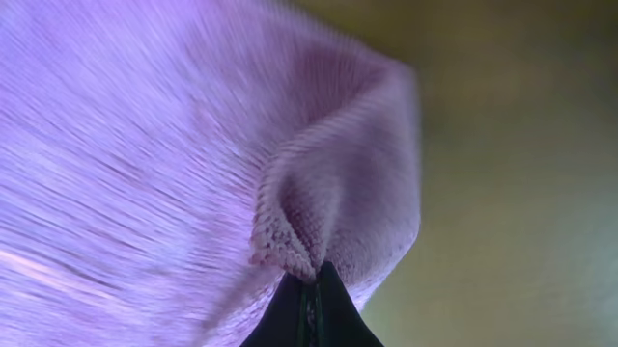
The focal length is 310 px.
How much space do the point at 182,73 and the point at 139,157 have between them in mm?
48

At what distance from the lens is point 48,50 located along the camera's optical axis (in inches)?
5.83

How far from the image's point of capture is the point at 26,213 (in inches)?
6.22

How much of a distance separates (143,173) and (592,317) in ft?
0.79

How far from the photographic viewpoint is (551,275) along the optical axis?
0.520 ft

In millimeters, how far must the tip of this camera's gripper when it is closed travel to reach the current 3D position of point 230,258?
82

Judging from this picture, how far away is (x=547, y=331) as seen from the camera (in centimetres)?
16.1

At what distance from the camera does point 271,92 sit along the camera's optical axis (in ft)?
0.51

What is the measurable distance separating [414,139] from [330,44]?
0.06 metres

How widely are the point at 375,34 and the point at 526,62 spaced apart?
0.246ft

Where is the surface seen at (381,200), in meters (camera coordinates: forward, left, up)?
(0.154, -0.037, -0.014)

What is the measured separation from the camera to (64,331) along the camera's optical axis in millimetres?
169

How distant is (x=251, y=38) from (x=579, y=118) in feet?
0.54

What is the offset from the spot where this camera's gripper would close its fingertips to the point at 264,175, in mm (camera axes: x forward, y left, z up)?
(61, 21, 33)

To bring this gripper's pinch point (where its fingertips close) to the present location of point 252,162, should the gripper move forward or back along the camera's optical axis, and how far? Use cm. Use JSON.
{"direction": "forward", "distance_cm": 6.1}

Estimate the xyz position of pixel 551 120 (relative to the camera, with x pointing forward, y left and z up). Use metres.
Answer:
(0.152, -0.121, 0.025)

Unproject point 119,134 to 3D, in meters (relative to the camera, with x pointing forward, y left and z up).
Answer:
(0.156, 0.094, 0.019)

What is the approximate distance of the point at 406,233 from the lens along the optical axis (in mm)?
156

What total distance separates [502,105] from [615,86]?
0.06m

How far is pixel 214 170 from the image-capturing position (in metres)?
0.16

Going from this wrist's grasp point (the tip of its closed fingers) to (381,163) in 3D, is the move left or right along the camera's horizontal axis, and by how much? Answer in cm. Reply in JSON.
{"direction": "right", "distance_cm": 3.7}

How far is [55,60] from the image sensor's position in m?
0.15
